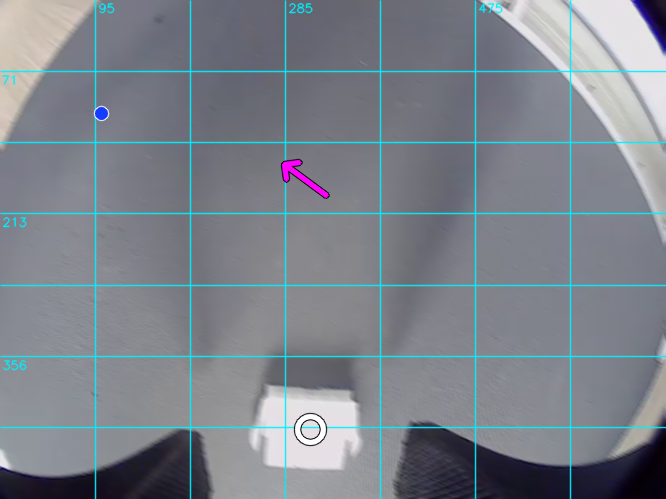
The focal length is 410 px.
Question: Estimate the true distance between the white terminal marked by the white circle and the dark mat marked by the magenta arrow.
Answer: Around 7.2 centimeters.

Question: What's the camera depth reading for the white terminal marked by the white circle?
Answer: It's roughly 9.8 centimeters from the lens.

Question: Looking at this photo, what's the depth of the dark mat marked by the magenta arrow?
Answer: Maybe 10.7 centimeters.

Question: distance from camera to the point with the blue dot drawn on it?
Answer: The depth is 10.0 centimeters.

